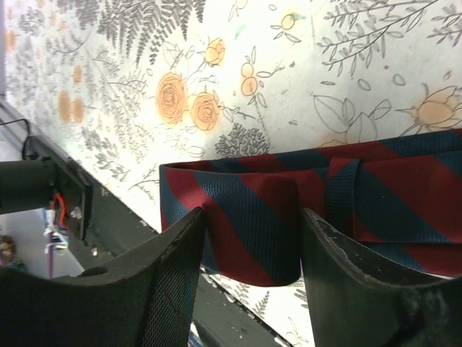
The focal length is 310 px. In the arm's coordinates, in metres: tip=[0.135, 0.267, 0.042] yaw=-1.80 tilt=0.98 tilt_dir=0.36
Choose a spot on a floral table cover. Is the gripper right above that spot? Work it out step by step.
Floral table cover: at (155, 82)
Where the gripper would land: (251, 215)
Gap right in the image ≈ -0.131 m
Gap up in the image ≈ 0.083 m
Image right, in the arm's axes = (cos(yaw), sin(yaw)) = (cos(-1.80), sin(-1.80)) = (-0.227, -0.974)
Image up, in the arm's axes = (-sin(yaw), cos(yaw)) = (0.974, -0.227)
Move = gap right × image right + gap up × image up = -0.131 × (-0.227, -0.974) + 0.083 × (0.974, -0.227) = (0.111, 0.109) m
New position = tip + move = (0.135, 0.267) + (0.111, 0.109) = (0.246, 0.376) m
Length of the move = √(0.111² + 0.109²) = 0.156 m
Lined up (within 0.02 m)? 0.156 ≥ 0.02, so no
